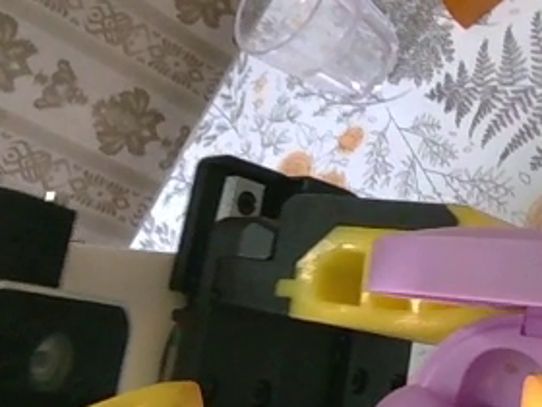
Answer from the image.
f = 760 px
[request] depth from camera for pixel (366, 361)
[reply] 19.5 cm
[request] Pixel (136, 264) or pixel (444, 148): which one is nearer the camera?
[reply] pixel (136, 264)
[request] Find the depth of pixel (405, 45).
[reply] 51.9 cm
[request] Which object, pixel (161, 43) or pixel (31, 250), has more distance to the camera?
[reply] pixel (161, 43)
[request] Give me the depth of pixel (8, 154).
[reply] 67.5 cm
